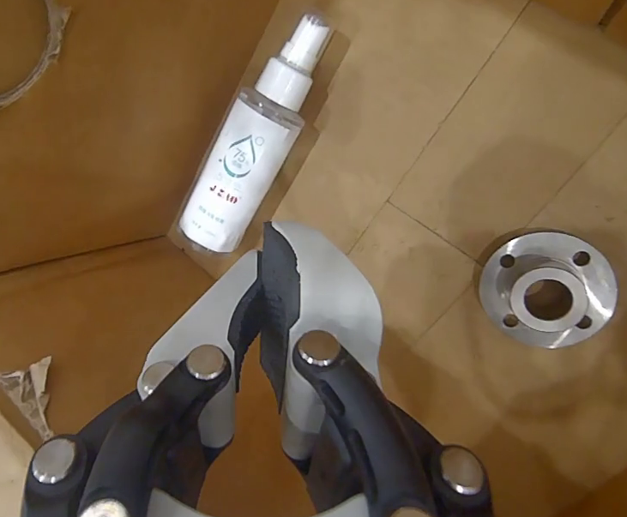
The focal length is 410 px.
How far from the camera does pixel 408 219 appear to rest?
8.85 inches

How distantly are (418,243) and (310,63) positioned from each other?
108 mm

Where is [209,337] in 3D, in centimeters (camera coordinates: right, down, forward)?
(-2.5, 1.8, 9.3)

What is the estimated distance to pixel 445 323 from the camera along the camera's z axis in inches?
8.99

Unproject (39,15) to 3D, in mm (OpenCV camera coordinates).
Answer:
(-93, -83, 126)

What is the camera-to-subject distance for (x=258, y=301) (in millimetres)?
111

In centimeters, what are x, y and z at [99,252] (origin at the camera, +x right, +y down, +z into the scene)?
(-12.8, -0.3, 23.0)

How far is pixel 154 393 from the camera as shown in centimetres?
7.7

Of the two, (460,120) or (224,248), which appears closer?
(460,120)

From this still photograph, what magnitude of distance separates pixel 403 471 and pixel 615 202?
17.9cm

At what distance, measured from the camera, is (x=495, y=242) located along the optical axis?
21.1 centimetres

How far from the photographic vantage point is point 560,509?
223 millimetres

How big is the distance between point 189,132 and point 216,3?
0.07 metres

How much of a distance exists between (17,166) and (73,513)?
149mm

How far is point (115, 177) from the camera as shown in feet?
0.67

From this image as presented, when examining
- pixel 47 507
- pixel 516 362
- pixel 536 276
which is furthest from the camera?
pixel 516 362

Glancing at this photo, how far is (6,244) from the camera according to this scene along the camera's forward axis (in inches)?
6.80

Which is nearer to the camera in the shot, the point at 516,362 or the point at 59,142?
the point at 59,142

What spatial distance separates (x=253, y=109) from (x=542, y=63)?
5.28 inches

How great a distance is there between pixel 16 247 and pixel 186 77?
0.385ft

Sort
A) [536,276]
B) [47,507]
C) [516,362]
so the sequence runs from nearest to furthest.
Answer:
[47,507], [536,276], [516,362]

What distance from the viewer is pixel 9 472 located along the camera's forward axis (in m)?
0.14

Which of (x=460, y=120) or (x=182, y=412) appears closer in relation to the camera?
(x=182, y=412)
